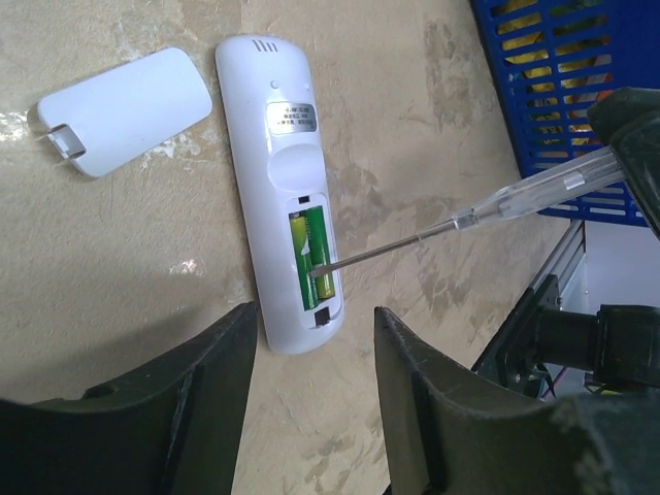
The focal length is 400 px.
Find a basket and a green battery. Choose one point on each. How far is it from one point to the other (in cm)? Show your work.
Basket: at (558, 56), depth ≈ 32.6 cm
Green battery: at (299, 226), depth ≈ 17.9 cm
Gap across the image ≈ 24.8 cm
Depth gap = 32.6 - 17.9 = 14.7 cm
Distance = √(gap across the image² + depth gap²) = √(24.8² + 14.7²) = 28.8 cm
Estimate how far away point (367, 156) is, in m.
0.24
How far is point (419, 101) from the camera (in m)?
0.28
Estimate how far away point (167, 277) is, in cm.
15.5
